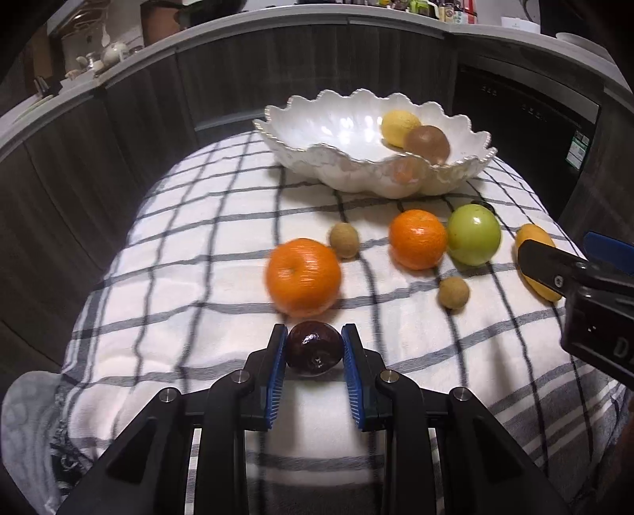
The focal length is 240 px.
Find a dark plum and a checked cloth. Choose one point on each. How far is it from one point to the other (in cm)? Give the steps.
Dark plum: at (315, 348), depth ≈ 10.3 cm
Checked cloth: at (178, 277), depth ≈ 18.1 cm
Offset across the image ≈ 11.7 cm
Depth offset = 18.1 - 10.3 = 7.8 cm
Straight-line distance = √(offset across the image² + depth offset²) = √(11.7² + 7.8²) = 14.1 cm
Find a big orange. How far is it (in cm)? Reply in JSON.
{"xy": [303, 275], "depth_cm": 13.3}
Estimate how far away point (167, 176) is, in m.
0.32
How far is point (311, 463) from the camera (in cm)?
9.5
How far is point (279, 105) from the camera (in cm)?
72.0
